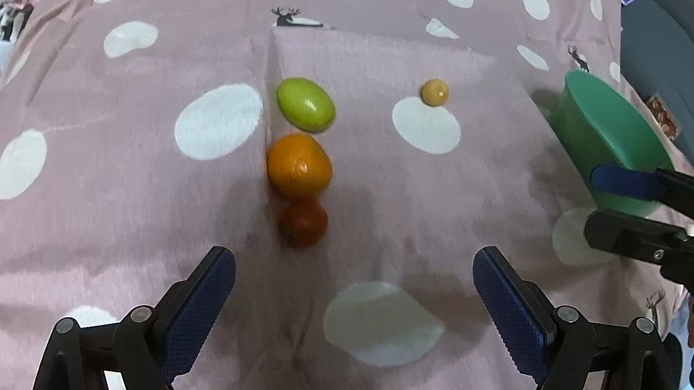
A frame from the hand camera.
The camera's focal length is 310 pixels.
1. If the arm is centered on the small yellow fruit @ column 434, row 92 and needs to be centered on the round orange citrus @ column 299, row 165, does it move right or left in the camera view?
left
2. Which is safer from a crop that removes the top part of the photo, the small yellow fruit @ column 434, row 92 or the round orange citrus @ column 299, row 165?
the round orange citrus
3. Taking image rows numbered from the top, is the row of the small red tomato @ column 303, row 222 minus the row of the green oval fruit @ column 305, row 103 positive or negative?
positive
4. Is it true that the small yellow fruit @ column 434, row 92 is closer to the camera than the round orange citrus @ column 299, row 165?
no
